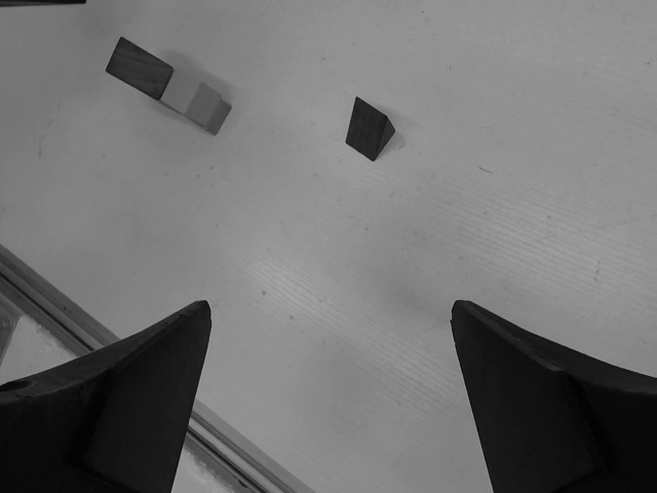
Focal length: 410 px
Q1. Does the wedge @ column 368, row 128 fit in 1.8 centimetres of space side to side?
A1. No.

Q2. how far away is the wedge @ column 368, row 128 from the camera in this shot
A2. 29.1 centimetres.

